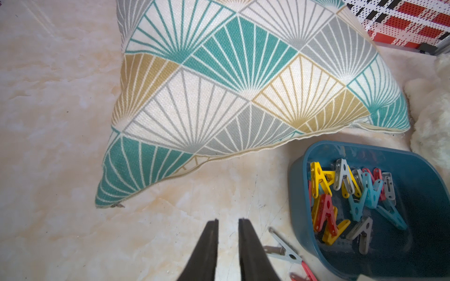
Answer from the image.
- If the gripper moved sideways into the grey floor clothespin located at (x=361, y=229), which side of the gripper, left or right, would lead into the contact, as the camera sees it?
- Right.
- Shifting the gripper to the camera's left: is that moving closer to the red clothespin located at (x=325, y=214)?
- No.
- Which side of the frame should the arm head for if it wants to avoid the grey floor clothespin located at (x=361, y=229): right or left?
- Left.
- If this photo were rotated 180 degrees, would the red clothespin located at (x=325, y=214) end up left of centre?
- Yes.
